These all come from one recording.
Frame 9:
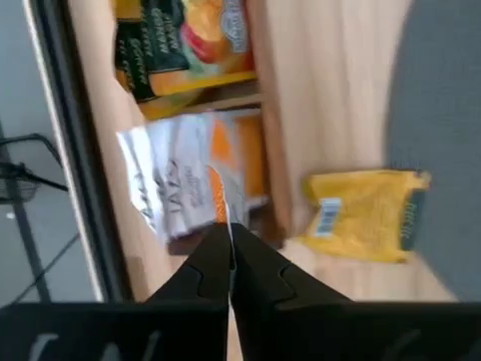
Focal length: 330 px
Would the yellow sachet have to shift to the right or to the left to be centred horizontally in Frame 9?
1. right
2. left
2
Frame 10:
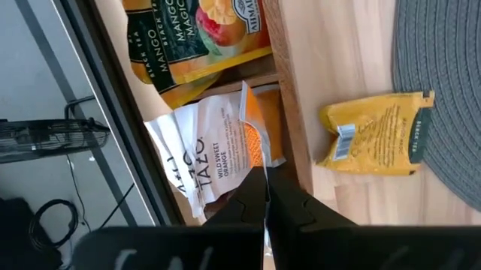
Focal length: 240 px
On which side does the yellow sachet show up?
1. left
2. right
2
